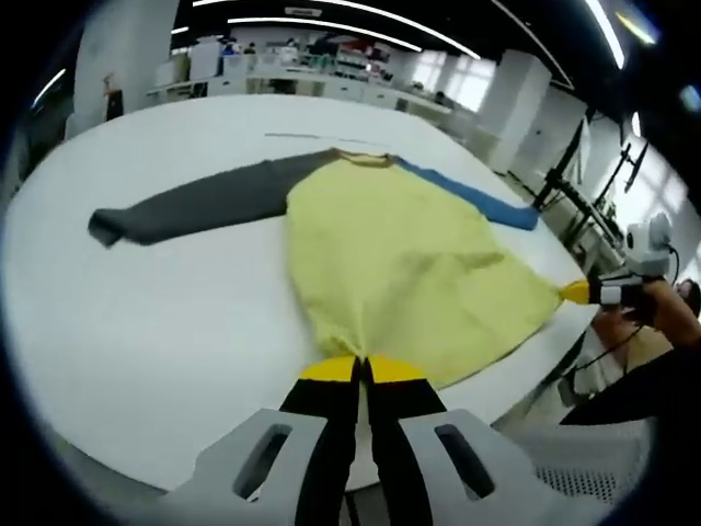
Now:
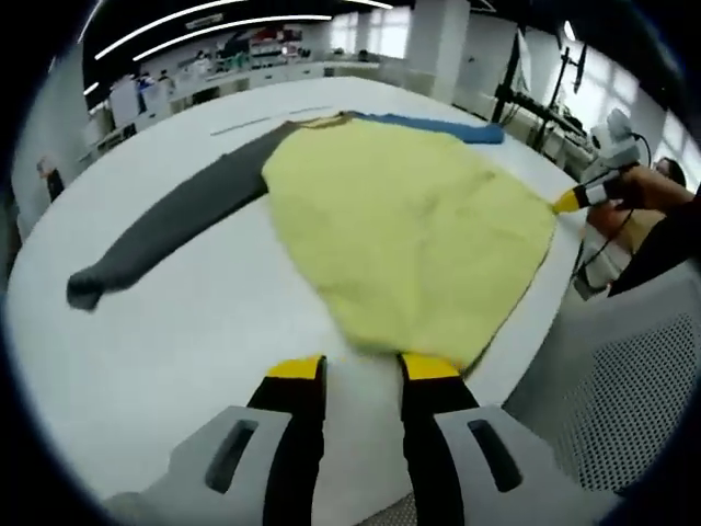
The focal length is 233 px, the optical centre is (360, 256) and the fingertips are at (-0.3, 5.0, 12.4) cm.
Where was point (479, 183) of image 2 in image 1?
[483, 261]
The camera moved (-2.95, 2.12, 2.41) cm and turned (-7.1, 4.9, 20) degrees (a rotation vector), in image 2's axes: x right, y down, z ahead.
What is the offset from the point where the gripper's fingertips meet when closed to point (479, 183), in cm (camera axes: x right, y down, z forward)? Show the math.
In image 1: (483, 261)
Lens distortion: too large to triangulate
Depth by eye ≈ 27.1 cm
Right of the camera ≈ 15.9 cm
Down from the camera ≈ -9.8 cm
From the fingertips = (right, down, depth) − fingertips = (15.9, -9.8, 27.1) − (-0.3, 5.0, 12.4) = (16.2, -14.8, 14.7) cm
Between the fingers? no
